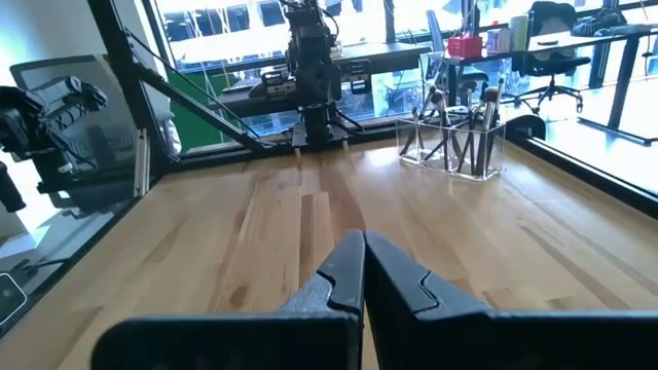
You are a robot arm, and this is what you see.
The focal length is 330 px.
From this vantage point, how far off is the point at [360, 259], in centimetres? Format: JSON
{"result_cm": 8.2}

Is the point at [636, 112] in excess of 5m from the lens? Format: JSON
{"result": false}

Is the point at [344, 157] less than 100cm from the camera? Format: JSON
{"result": true}

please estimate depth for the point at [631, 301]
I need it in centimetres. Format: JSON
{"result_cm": 28.7}

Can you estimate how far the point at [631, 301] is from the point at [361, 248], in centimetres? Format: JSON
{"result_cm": 32.8}

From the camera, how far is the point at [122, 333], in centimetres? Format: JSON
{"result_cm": 3.5}

